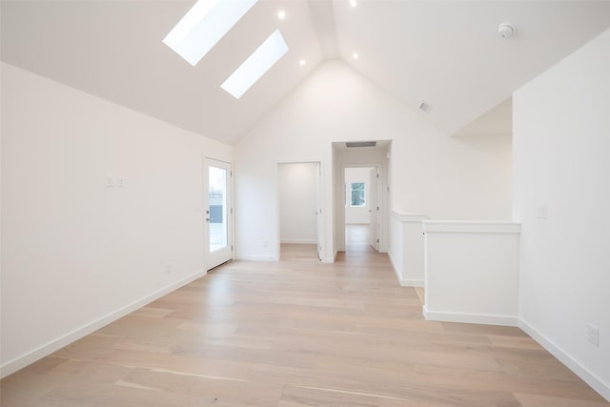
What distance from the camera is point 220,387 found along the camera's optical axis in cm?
181

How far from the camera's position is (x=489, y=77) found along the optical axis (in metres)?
2.74

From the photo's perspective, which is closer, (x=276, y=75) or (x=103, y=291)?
(x=103, y=291)

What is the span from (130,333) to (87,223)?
1.13m

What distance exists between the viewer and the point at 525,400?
65.4 inches

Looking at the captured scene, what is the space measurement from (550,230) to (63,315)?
4.21 meters

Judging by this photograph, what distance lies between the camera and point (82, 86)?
2.49 meters

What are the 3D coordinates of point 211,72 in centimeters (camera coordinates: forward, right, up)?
(353, -124, 172)

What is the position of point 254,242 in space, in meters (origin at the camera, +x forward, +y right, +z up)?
(5.52, -1.05, -0.81)

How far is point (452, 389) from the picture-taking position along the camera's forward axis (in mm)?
1765

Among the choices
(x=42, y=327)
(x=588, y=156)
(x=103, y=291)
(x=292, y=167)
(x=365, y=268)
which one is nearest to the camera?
(x=588, y=156)

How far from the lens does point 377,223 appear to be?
6.48 meters

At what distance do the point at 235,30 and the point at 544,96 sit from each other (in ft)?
10.6

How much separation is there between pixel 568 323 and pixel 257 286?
328 cm

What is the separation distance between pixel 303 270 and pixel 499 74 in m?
3.78

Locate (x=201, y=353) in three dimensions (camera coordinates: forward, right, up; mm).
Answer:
(2213, -857, -1240)

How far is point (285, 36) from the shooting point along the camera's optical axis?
13.0 ft

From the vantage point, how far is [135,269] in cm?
313

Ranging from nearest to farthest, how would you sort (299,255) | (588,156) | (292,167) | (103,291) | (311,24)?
(588,156) < (103,291) < (311,24) < (299,255) < (292,167)

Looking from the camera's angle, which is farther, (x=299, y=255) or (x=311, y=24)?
(x=299, y=255)

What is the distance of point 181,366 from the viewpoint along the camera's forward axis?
6.68 ft

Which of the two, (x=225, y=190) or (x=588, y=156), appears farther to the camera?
(x=225, y=190)

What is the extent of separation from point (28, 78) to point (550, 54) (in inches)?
161
